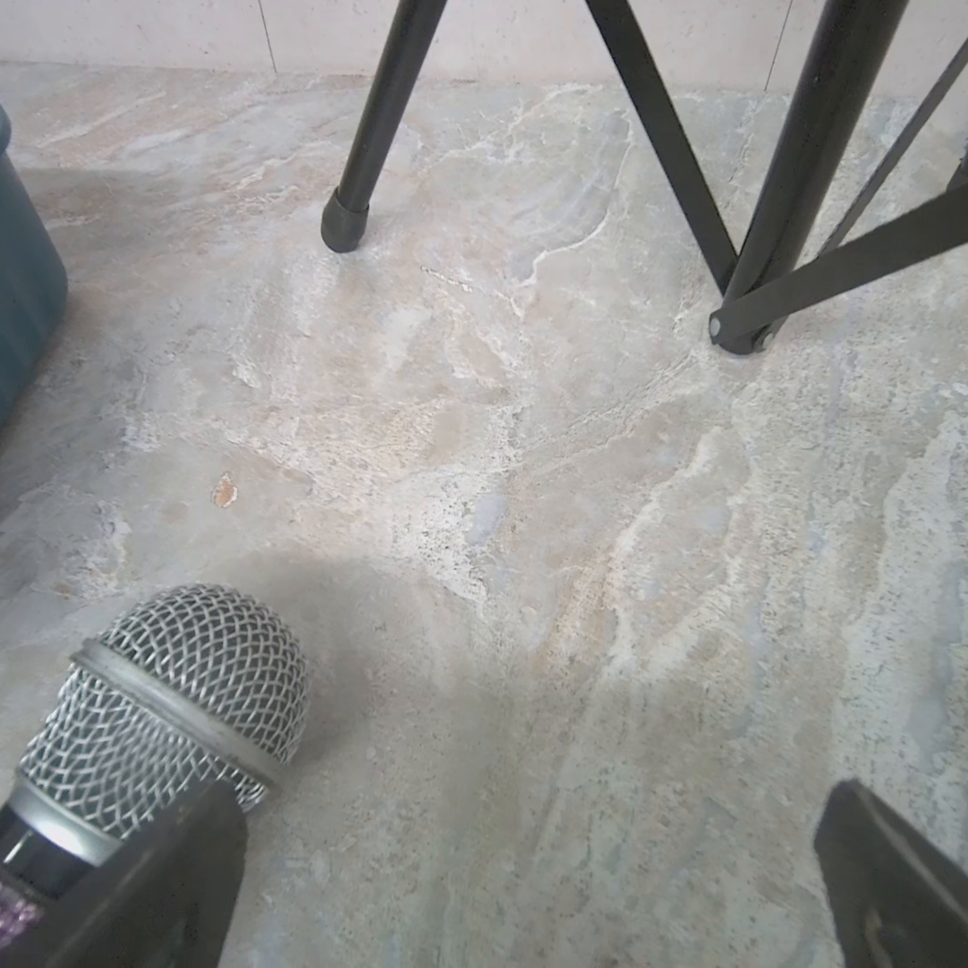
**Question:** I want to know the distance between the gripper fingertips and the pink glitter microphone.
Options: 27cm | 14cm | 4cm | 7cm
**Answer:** 7cm

